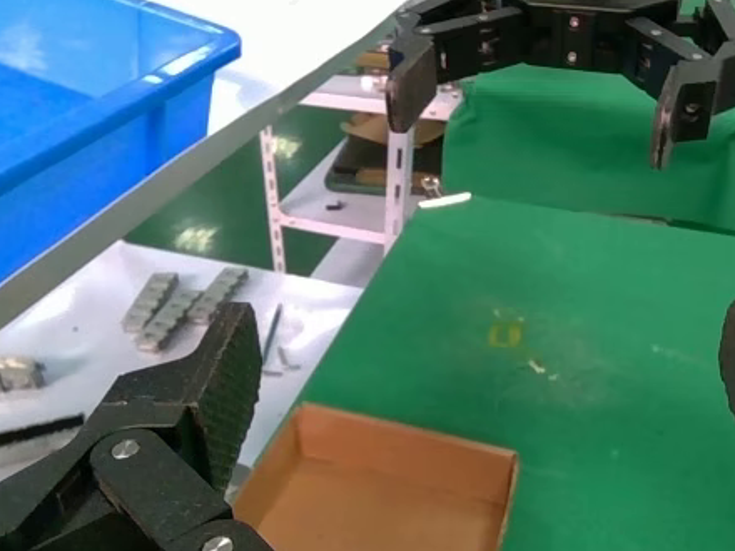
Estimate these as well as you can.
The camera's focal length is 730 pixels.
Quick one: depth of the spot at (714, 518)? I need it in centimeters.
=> 54.8 centimeters
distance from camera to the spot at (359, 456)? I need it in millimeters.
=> 600 millimeters
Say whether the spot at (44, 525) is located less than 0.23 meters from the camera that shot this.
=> yes
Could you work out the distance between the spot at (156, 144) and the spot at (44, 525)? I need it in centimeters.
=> 33.0 centimeters
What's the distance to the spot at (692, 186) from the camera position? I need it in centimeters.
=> 134.9 centimeters
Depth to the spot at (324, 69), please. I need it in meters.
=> 0.587 meters
